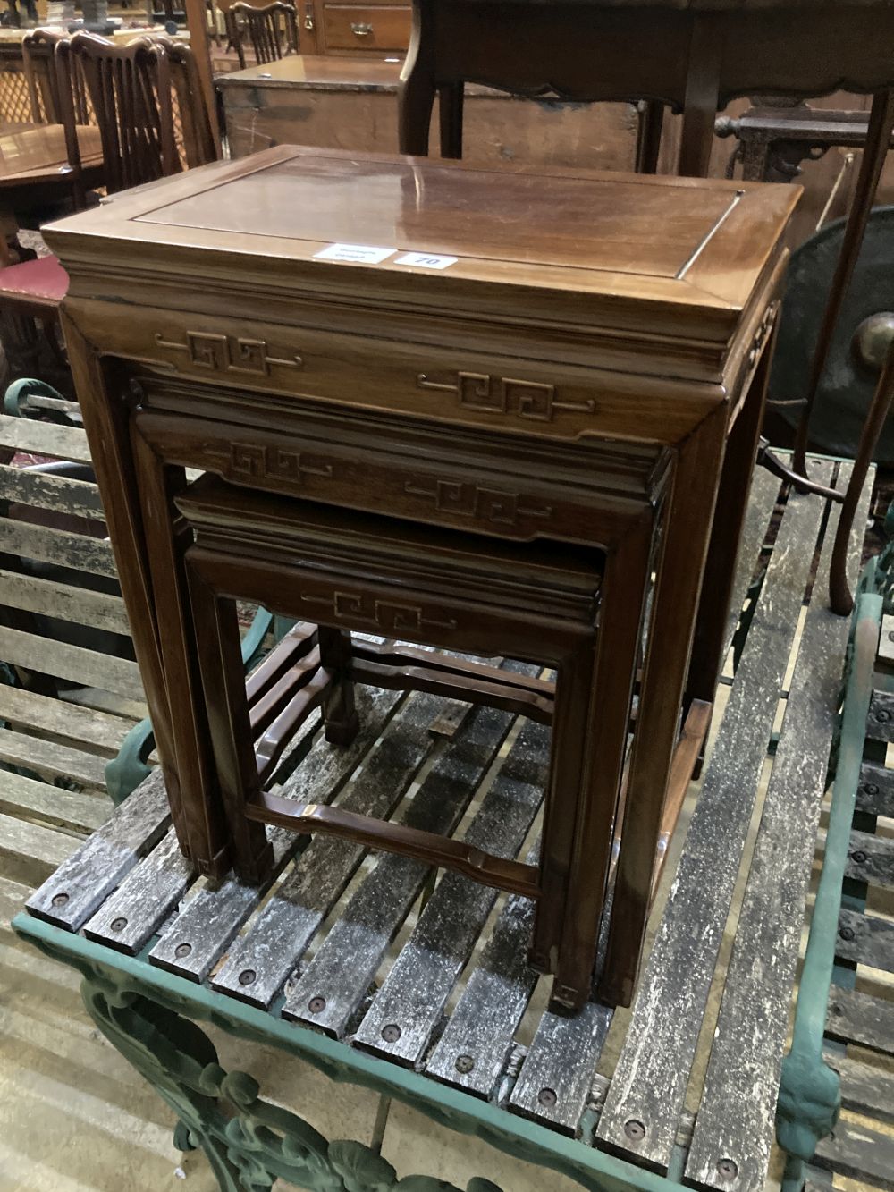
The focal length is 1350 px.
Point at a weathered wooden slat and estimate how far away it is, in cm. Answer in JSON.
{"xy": [707, 863], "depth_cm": 132.0}
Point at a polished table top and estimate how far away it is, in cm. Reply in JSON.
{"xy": [458, 223], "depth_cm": 101.7}
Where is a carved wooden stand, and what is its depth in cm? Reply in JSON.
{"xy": [442, 440], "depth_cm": 98.4}
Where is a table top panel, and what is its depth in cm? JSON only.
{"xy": [468, 214], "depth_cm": 104.4}
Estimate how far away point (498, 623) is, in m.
1.031
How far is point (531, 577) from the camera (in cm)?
101.1
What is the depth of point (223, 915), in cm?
127.1
